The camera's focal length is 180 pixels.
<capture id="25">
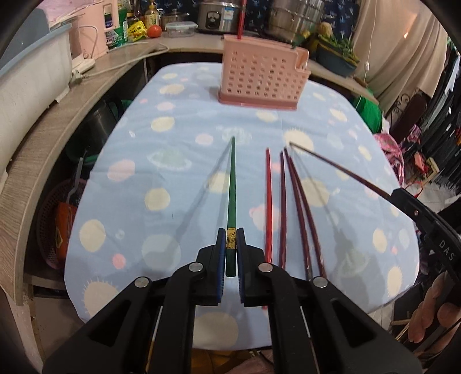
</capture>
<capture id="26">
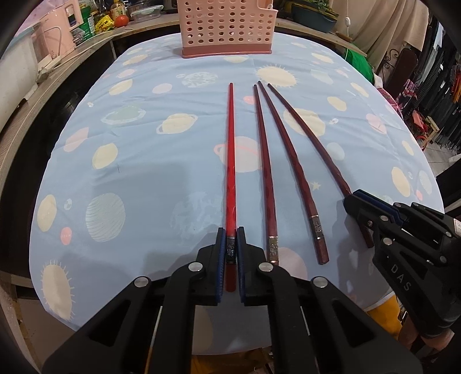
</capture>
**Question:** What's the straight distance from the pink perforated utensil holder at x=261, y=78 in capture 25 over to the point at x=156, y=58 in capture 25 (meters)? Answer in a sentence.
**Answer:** It's about 0.61 m.

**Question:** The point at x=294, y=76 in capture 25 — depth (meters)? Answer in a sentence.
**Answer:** Its depth is about 0.30 m.

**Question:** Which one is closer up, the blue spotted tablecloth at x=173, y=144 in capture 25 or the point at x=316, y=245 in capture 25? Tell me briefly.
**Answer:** Closer: the point at x=316, y=245 in capture 25

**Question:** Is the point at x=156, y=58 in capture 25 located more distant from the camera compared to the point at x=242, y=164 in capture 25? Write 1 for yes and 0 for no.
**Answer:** 1

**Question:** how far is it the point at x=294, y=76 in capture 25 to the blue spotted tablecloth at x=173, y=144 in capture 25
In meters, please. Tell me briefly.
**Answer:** Around 0.28 m, point to point.

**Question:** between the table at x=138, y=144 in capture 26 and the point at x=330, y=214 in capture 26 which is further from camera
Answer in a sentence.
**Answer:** The table at x=138, y=144 in capture 26 is farther.

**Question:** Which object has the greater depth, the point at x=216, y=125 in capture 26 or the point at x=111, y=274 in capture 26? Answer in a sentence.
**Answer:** That's the point at x=216, y=125 in capture 26.

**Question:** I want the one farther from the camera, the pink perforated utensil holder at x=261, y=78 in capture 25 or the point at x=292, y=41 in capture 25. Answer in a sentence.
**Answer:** It would be the point at x=292, y=41 in capture 25.

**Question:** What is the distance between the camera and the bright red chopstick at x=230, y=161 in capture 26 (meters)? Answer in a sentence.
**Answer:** It's 0.16 m away.

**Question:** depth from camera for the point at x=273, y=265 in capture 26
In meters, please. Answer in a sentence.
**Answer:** The camera is 0.08 m from the point at x=273, y=265 in capture 26.

